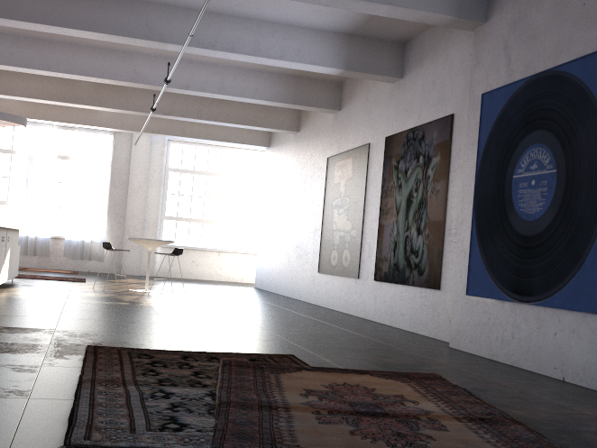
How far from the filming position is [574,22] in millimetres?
6828

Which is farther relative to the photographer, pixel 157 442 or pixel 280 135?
pixel 280 135

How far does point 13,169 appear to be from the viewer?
20894 mm

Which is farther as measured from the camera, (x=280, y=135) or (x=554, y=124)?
(x=280, y=135)

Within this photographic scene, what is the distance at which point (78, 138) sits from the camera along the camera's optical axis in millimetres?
21193

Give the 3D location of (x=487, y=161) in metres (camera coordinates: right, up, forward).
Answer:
(1.92, 0.63, 8.10)

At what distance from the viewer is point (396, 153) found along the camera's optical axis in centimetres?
1126

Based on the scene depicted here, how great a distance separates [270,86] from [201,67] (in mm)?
1223

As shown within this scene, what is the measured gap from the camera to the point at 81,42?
508 inches

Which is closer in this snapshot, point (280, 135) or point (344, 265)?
point (344, 265)

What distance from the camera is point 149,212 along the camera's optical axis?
21.6 m

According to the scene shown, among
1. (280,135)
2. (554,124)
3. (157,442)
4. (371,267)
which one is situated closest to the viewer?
(157,442)

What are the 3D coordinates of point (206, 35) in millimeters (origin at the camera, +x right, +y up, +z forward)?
(-1216, 2478, 10608)

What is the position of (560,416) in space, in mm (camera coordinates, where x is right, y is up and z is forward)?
(1594, -1167, 4788)

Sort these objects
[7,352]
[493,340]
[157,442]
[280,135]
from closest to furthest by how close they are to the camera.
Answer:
[157,442]
[7,352]
[493,340]
[280,135]

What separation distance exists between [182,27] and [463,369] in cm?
612

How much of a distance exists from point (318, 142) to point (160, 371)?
34.6 ft

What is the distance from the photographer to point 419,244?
33.3ft

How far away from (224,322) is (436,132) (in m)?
3.52

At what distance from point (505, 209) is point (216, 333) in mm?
3094

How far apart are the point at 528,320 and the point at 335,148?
756 cm

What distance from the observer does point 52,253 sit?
20983 millimetres

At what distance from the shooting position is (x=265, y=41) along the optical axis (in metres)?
10.8
